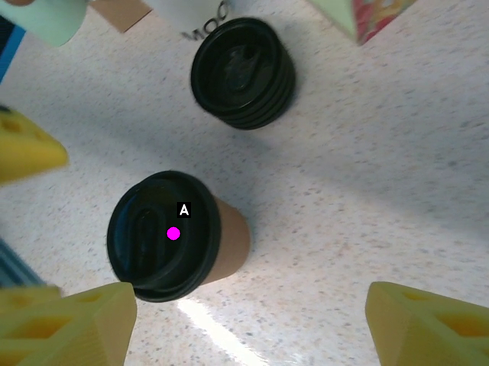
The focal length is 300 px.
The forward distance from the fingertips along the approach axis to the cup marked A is 8 cm.
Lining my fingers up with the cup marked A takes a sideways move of 5 cm left.
